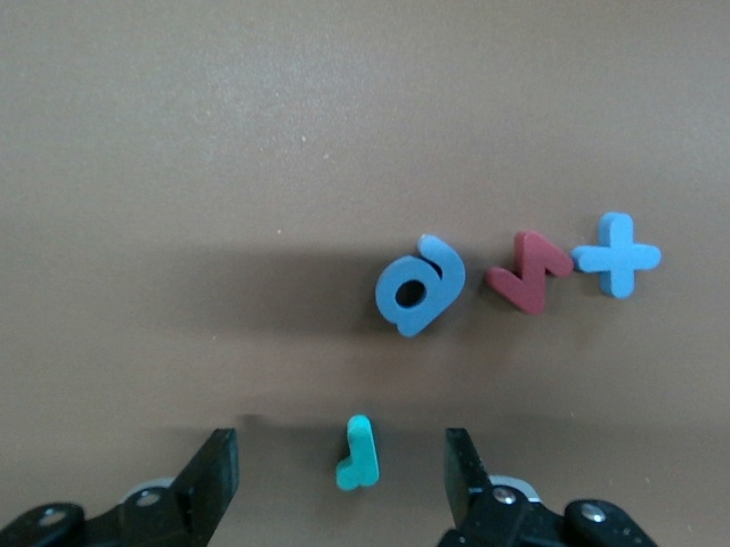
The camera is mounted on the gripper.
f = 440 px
If the next step is backing off from the blue plus near (617, 253), which way, right or left in the camera image, should the gripper head? left
To pass between the blue rounded letter near (419, 285) and the blue plus near (617, 253) without going around either, which side of the blue plus near (617, 253) should the fingers skim past, left or right? left
